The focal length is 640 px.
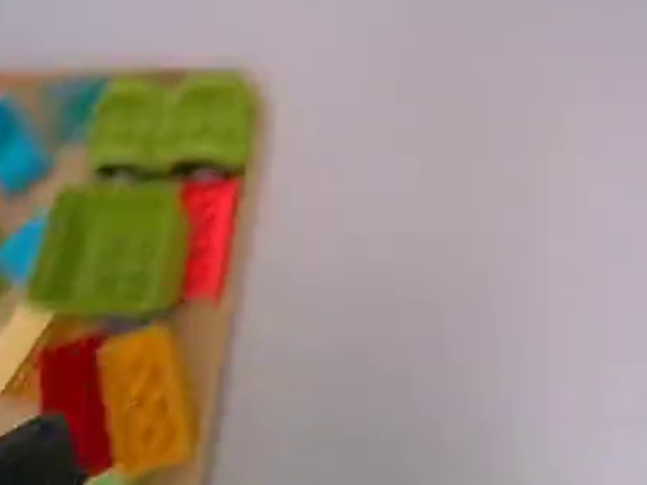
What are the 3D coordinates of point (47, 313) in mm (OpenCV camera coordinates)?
(-133, 34, 321)

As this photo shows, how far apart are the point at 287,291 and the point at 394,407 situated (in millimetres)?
81

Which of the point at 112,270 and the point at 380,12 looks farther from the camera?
the point at 380,12

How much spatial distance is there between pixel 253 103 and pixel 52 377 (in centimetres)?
17.4

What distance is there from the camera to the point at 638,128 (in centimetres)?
32.1

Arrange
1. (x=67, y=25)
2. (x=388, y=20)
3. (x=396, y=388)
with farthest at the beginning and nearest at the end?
(x=67, y=25)
(x=388, y=20)
(x=396, y=388)

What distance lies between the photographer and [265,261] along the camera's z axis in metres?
0.344

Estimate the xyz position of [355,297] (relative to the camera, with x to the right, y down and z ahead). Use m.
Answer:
(0.017, 0.028, 0.325)

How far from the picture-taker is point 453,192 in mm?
333

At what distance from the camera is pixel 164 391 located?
1.014 ft

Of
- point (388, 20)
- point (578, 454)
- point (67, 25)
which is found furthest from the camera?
point (67, 25)

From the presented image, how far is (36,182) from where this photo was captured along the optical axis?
0.391 meters

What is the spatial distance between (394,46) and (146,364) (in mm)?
225

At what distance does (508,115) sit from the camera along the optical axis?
13.41 inches

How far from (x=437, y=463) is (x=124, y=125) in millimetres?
244

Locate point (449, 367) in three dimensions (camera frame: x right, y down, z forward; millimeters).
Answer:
(61, 60, 303)

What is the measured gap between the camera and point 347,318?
322 millimetres

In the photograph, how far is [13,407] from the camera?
34.4 centimetres

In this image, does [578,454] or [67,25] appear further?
[67,25]

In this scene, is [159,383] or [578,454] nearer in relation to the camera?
[578,454]

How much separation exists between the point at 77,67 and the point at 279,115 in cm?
14.6

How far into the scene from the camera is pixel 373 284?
0.326 metres

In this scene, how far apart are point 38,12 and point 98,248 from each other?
0.707 ft
